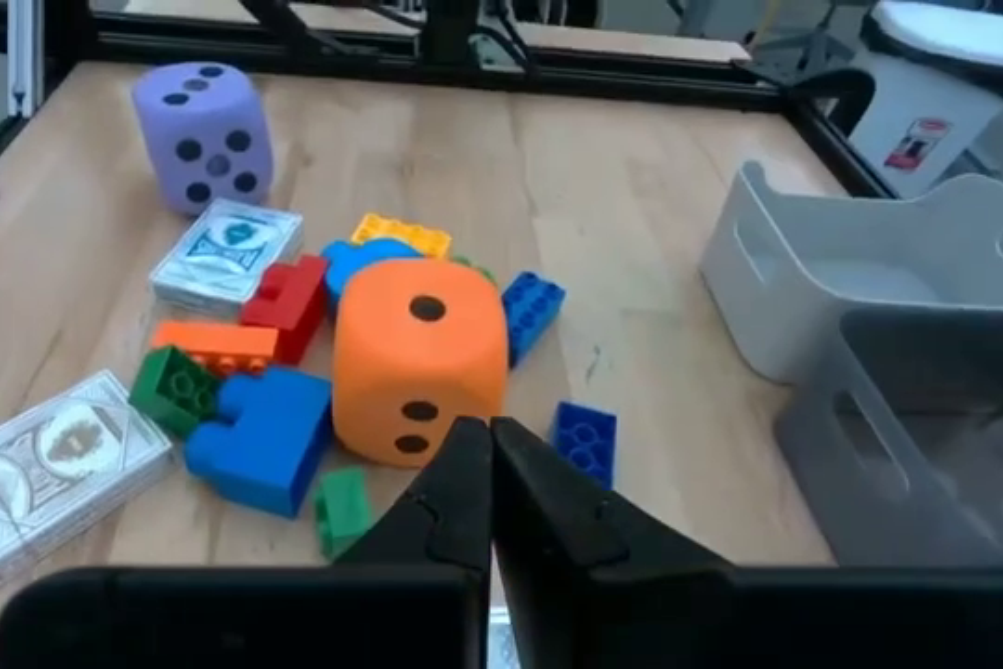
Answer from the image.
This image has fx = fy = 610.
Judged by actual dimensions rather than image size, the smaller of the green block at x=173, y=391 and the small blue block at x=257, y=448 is the green block.
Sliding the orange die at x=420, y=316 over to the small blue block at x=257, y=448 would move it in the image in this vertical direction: down.
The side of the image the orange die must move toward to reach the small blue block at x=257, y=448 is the left.
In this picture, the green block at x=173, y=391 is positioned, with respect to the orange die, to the left.
